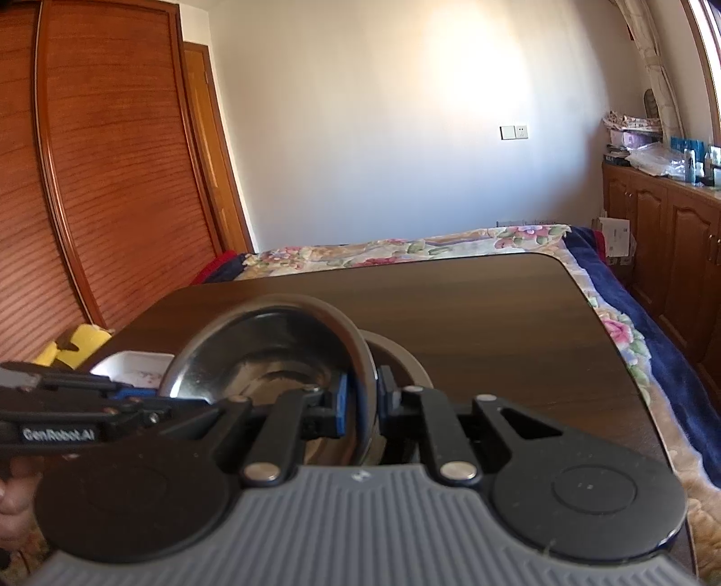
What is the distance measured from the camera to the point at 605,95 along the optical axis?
1.38m

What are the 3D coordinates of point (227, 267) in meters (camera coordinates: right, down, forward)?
(-0.582, -0.124, 1.352)

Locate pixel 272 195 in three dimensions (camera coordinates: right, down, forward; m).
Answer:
(-0.656, -0.735, 2.287)

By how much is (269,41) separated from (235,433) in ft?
8.39

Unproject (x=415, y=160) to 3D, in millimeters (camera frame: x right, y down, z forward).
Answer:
(321, -845, 1943)

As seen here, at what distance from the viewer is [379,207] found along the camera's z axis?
213.4 cm

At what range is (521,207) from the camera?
74.09 inches

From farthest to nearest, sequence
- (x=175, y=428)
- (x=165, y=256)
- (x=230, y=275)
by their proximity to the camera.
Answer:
(x=230, y=275), (x=165, y=256), (x=175, y=428)

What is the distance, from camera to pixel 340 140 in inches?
78.75

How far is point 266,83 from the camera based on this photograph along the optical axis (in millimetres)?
1916

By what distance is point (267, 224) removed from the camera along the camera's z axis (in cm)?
240.1

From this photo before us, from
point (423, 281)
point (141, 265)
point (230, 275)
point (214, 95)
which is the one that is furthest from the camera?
point (214, 95)

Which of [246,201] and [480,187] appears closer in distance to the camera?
[480,187]

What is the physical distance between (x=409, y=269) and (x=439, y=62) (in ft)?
6.09

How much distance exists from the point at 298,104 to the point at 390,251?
1.36 m

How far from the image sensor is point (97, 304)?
0.81m

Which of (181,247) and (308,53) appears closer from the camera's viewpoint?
(181,247)

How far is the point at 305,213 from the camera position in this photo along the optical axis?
228.8cm

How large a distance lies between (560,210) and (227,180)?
229.2 centimetres

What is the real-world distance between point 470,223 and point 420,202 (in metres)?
0.35

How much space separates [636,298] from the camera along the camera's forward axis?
1348 millimetres

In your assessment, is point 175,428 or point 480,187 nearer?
point 175,428

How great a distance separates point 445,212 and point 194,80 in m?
1.99
